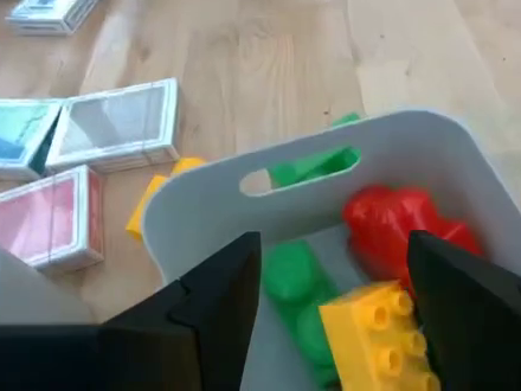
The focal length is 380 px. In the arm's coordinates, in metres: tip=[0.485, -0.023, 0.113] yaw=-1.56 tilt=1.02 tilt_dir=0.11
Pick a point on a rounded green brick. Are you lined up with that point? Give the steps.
Rounded green brick: pixel (293, 275)
Spot straight below the gripper: (343, 298)
Gap right in the image ≈ -0.024 m
Gap up in the image ≈ 0.021 m
Image right, in the arm's axes = (cos(yaw), sin(yaw)) = (cos(-1.56), sin(-1.56)) = (0.011, -1.000)
Image up, in the arm's axes = (-sin(yaw), cos(yaw)) = (1.000, 0.011)
Move = gap right · image right + gap up · image up = -0.024 · (0.011, -1.000) + 0.021 · (1.000, 0.011) = (0.021, 0.024) m
Goal = tip + move = (0.485, -0.023) + (0.021, 0.024) = (0.506, 0.001) m
Distance to move = √(0.021² + 0.024²) = 0.032 m
Lined up (within 0.02 m)? 0.032 ≥ 0.02, so no
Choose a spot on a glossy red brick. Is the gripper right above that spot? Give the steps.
Glossy red brick: pixel (390, 224)
Spot straight below the gripper: (343, 298)
Gap right in the image ≈ 0.020 m
Gap up in the image ≈ 0.028 m
Image right, in the arm's axes = (cos(yaw), sin(yaw)) = (cos(-1.56), sin(-1.56)) = (0.011, -1.000)
Image up, in the arm's axes = (-sin(yaw), cos(yaw)) = (1.000, 0.011)
Move = gap right · image right + gap up · image up = 0.020 · (0.011, -1.000) + 0.028 · (1.000, 0.011) = (0.028, -0.020) m
Goal = tip + move = (0.485, -0.023) + (0.028, -0.020) = (0.513, -0.043) m
Distance to move = √(0.028² + (-0.020)²) = 0.034 m
Lined up (within 0.02 m)? 0.034 ≥ 0.02, so no
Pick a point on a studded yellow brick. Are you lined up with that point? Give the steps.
Studded yellow brick: pixel (380, 322)
Spot straight below the gripper: (343, 298)
Gap right in the image ≈ 0.013 m
Gap up in the image ≈ -0.008 m
Image right, in the arm's axes = (cos(yaw), sin(yaw)) = (cos(-1.56), sin(-1.56)) = (0.011, -1.000)
Image up, in the arm's axes = (-sin(yaw), cos(yaw)) = (1.000, 0.011)
Move = gap right · image right + gap up · image up = 0.013 · (0.011, -1.000) + (-0.008) · (1.000, 0.011) = (-0.008, -0.013) m
Goal = tip + move = (0.485, -0.023) + (-0.008, -0.013) = (0.477, -0.036) m
Distance to move = √((-0.008)² + (-0.013)²) = 0.015 m
Lined up (within 0.02 m)? 0.015 < 0.02, so yes
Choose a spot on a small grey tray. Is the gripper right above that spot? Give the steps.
Small grey tray: pixel (473, 190)
Spot straight below the gripper: (343, 298)
Gap right in the image ≈ 0.055 m
Gap up in the image ≈ 0.039 m
Image right, in the arm's axes = (cos(yaw), sin(yaw)) = (cos(-1.56), sin(-1.56)) = (0.011, -1.000)
Image up, in the arm's axes = (-sin(yaw), cos(yaw)) = (1.000, 0.011)
Move = gap right · image right + gap up · image up = 0.055 · (0.011, -1.000) + 0.039 · (1.000, 0.011) = (0.040, -0.055) m
Goal = tip + move = (0.485, -0.023) + (0.040, -0.055) = (0.525, -0.078) m
Distance to move = √(0.040² + (-0.055)²) = 0.068 m
Lined up (within 0.02 m)? 0.068 ≥ 0.02, so no
